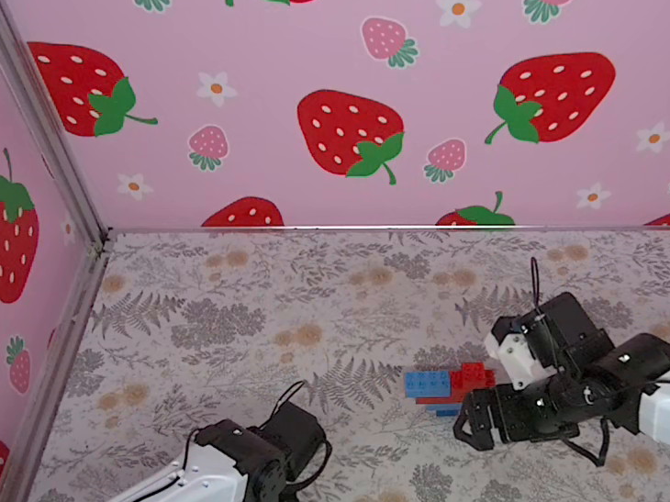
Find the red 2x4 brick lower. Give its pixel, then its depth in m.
(474, 377), 0.924 m
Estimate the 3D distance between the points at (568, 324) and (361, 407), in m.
0.427
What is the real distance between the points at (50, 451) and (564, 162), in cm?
93.7
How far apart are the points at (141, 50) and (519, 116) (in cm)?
59.2
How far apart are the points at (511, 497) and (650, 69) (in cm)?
67.8
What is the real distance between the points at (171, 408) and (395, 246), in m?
0.476
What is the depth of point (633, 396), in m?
0.576
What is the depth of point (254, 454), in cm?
62.3
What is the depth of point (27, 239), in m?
1.050
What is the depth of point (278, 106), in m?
1.083
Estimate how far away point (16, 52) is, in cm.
95.7
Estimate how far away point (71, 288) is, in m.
1.206
